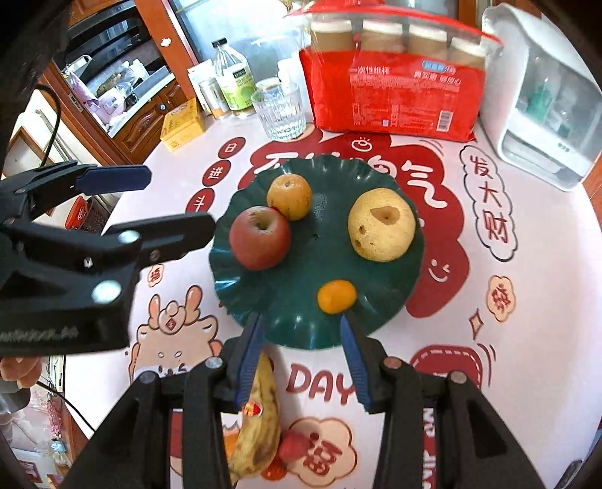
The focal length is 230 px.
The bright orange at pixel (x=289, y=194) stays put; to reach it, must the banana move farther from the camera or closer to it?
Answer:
farther
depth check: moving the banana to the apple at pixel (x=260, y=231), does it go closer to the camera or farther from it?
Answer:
farther
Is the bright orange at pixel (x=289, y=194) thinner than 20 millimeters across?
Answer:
nope
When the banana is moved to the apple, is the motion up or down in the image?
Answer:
up
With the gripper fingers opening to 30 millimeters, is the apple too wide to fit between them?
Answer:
yep
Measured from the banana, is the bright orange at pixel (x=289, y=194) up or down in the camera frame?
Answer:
up
